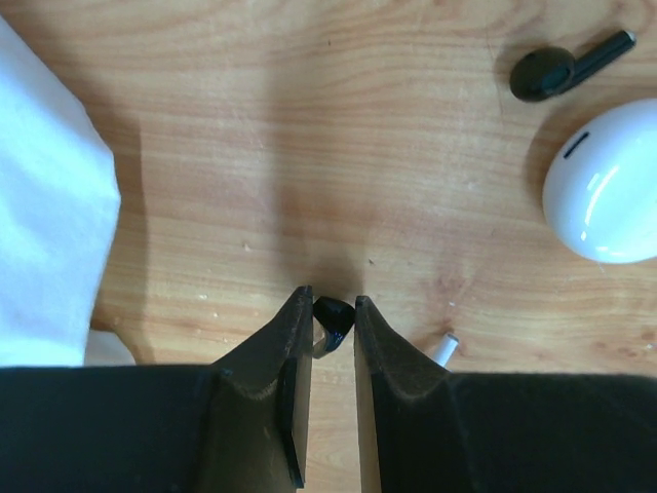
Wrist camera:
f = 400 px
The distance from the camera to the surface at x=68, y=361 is 11.5 cm.
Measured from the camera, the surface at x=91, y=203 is 11.5 cm away.
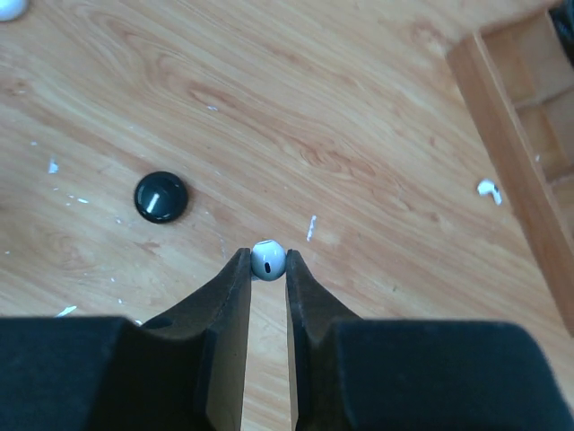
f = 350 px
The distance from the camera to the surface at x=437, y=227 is 37.2 cm.
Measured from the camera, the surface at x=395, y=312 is 35.8 cm away.
